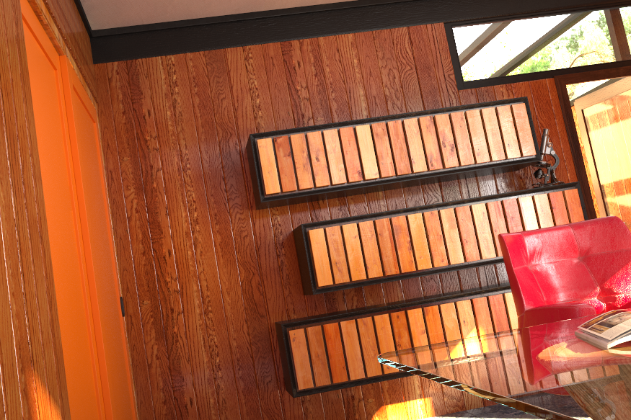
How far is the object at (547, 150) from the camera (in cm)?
380.9
